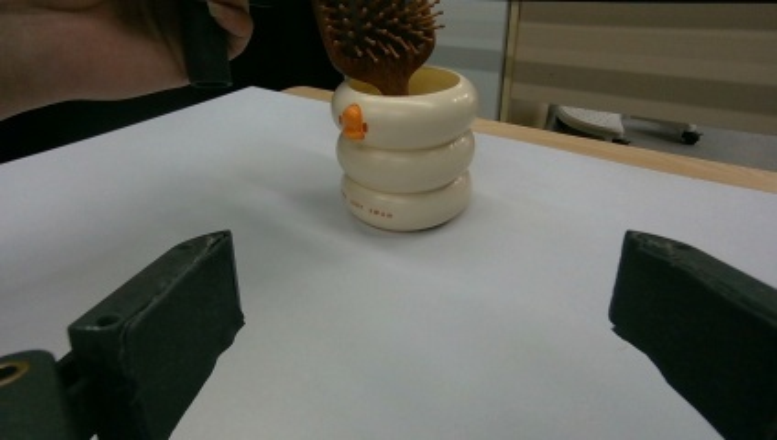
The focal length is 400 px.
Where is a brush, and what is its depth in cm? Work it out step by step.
Location: (382, 43)
Edge pixels: (327, 47), (433, 47)
Size in pixels = 433 − 327 = 106 px
Real size ≈ 7.3 cm
Distance = focal length × real size / size in pixels = 400 × 7.3 / 106 = 27.5 cm
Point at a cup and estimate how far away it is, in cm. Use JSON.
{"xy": [404, 153], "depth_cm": 26.0}
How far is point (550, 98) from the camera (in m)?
1.392
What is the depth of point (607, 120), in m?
1.787
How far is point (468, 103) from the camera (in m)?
0.260
